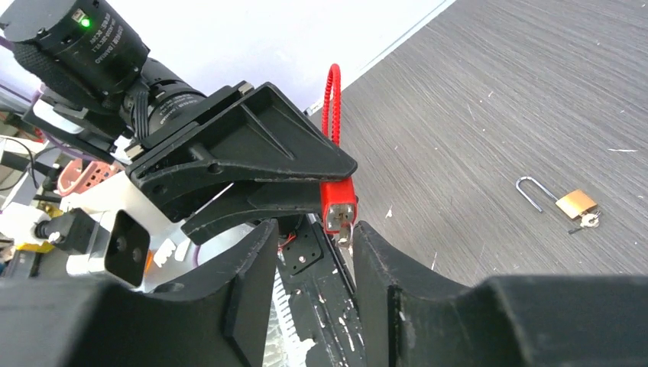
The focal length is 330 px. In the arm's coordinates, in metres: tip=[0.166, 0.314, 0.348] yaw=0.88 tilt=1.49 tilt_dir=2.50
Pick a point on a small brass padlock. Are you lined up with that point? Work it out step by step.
Small brass padlock: at (575, 202)
Going straight down, the gripper lands at: (463, 341)
Error right in the picture: about 0.159 m
Error up in the picture: about 0.128 m
Picture right, in the arm's axes = (cos(yaw), sin(yaw)) = (cos(0.88), sin(0.88)) = (0.637, 0.771)
Picture up, in the arm's axes = (-sin(yaw), cos(yaw)) = (-0.771, 0.637)
Move = error right * picture right + error up * picture up = 0.159 * (0.637, 0.771) + 0.128 * (-0.771, 0.637) = (0.003, 0.204) m
New position = tip + move = (0.166, 0.314) + (0.003, 0.204) = (0.169, 0.518) m
Length of the move = sqrt(0.003^2 + 0.204^2) = 0.204 m
Lined up (within 0.02 m)? 0.204 >= 0.02, so no
